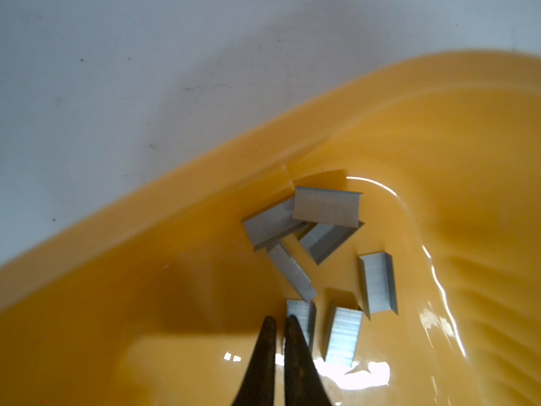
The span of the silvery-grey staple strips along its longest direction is 26 mm.
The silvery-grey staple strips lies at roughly 92 mm from the camera.
